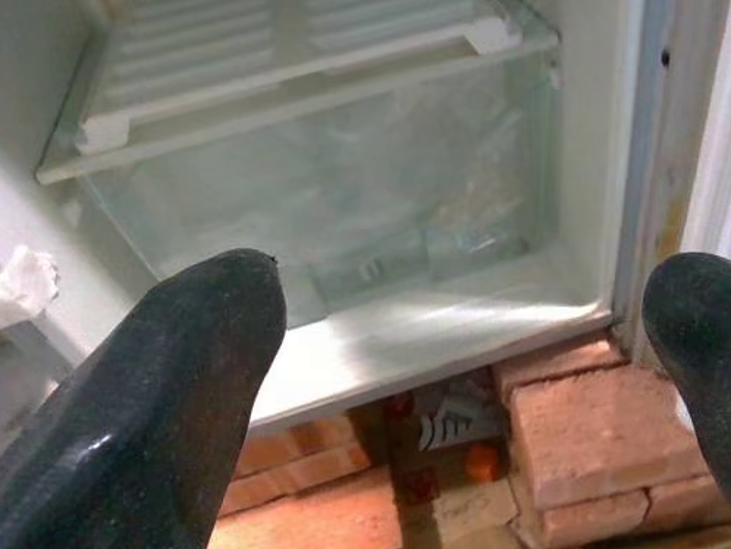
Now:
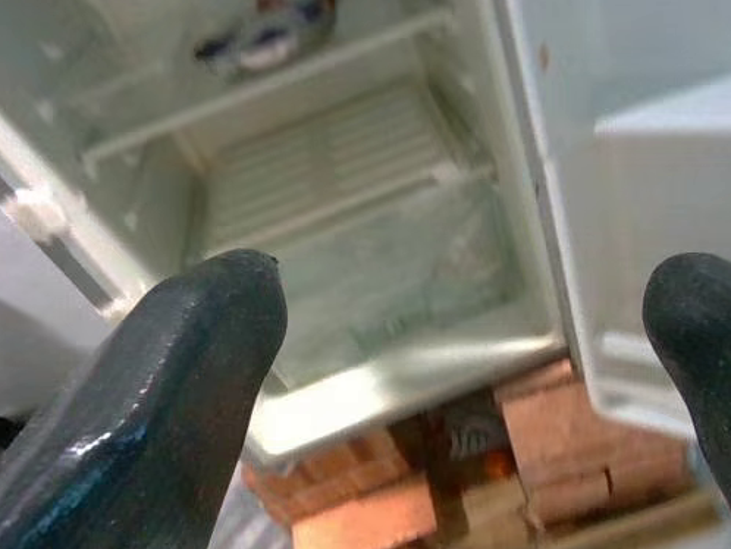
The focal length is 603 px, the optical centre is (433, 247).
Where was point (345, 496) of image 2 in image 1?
[279, 496]
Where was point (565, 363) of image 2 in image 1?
[602, 343]
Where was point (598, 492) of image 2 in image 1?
[631, 518]
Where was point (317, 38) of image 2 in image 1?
out of view
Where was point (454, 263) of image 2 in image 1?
[470, 186]
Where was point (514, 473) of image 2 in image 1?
[504, 477]
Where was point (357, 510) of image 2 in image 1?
[293, 515]
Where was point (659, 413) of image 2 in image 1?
out of view
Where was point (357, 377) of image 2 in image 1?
[314, 340]
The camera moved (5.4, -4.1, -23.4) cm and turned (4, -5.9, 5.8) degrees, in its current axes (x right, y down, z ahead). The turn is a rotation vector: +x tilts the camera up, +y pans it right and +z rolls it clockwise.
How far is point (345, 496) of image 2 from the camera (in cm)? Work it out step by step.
Match in image 1: (279, 496)
Lens distortion: small
With the camera's turn undone = (279, 496) rotated by (-4, 5.9, -5.8) degrees = (368, 553)
Disparity in y = 553 - 496 = 57 px
Pixels from centre = 553 - 247 = 306 px
Depth = (focal length * move down - pixels from centre * move ahead) / disparity = (603 * (-4.1) - 306 * (-23.4)) / 57 = (-2472.3 - (-7160.4)) / 57 = 4688.1 / 57 = 82.2 cm
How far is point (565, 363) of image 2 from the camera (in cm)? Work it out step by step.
Match in image 1: (602, 343)
Lens distortion: small
With the camera's turn undone = (602, 343) rotated by (-4, 5.9, -5.8) degrees = (685, 369)
Disparity in x = 685 - 565 = 120 px
Pixels from centre = 685 - 433 = 252 px
Depth = (focal length * move right - pixels from centre * move ahead) / disparity = (603 * 5.4 - 252 * (-23.4)) / 120 = (3256.2 - (-5896.8)) / 120 = 9153 / 120 = 76.3 cm
